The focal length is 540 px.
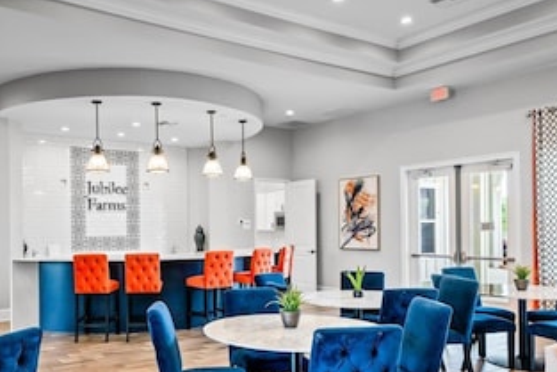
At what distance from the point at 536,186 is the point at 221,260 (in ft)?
12.7

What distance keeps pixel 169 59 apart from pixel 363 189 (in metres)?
4.20

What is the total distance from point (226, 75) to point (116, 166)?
3.38 metres

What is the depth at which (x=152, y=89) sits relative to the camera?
20.9 ft

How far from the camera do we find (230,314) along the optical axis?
393 cm

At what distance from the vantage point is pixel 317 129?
393 inches

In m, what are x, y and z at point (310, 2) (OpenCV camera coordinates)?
(0.28, -1.84, 5.80)

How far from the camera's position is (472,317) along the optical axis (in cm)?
457

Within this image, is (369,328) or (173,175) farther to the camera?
(173,175)

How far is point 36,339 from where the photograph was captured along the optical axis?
7.62 feet

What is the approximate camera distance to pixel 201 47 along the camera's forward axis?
580 cm

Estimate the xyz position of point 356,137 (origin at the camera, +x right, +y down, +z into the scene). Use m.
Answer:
(1.22, -0.76, 9.28)

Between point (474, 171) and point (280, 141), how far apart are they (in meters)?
3.66

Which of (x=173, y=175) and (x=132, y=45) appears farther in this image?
(x=173, y=175)

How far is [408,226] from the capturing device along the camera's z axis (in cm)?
844

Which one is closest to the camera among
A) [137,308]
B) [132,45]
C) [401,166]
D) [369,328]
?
[369,328]

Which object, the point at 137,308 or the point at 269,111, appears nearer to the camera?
the point at 137,308

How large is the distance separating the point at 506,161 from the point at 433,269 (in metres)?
1.89

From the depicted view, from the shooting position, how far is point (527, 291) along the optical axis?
530 cm

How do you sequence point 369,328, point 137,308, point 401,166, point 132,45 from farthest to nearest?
point 401,166
point 137,308
point 132,45
point 369,328

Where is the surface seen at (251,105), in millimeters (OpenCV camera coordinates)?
(-407, -1077, 7550)

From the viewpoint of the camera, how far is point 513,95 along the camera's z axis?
7312 millimetres

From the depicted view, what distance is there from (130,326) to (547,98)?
5.67 metres
